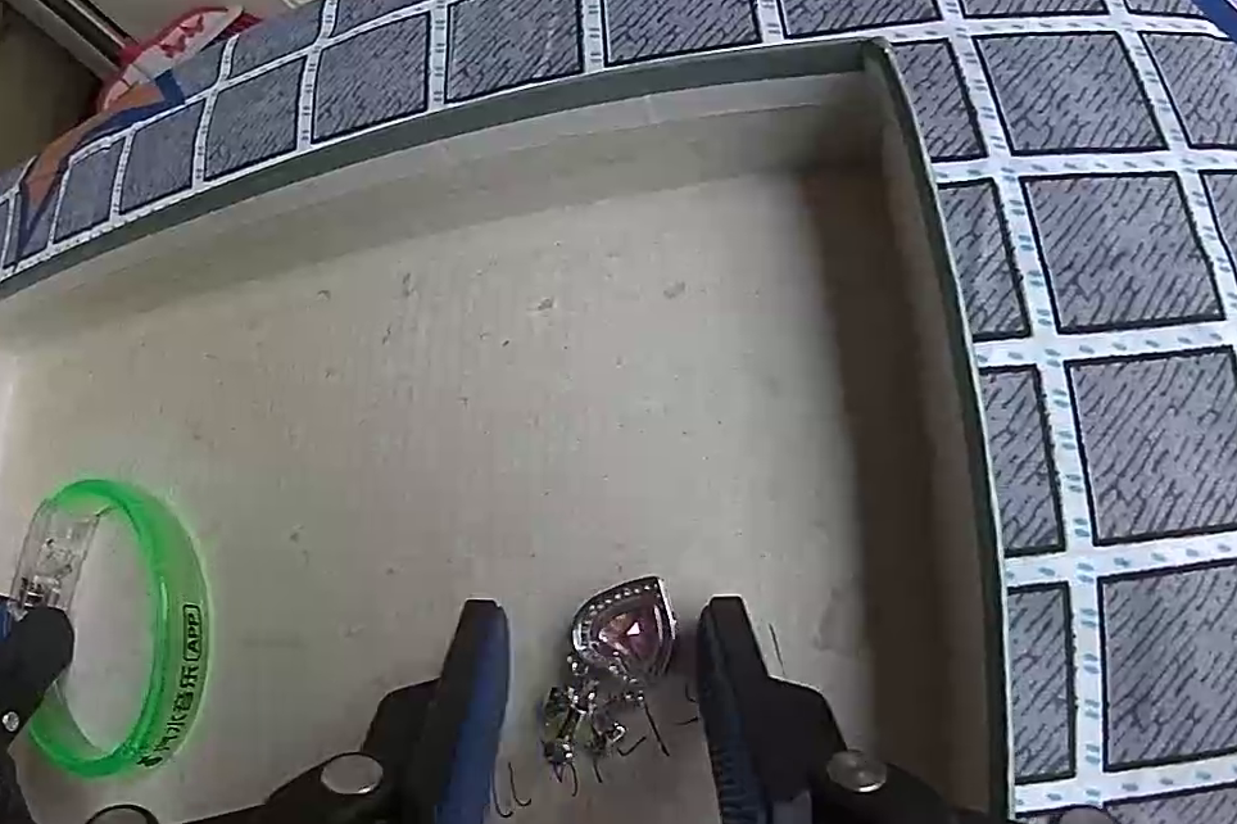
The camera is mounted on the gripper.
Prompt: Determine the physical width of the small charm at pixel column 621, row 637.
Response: 1.5 cm or so.

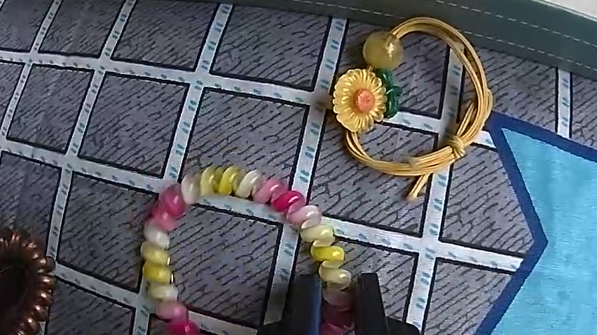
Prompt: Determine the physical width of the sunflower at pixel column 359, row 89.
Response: 1.8 cm or so.

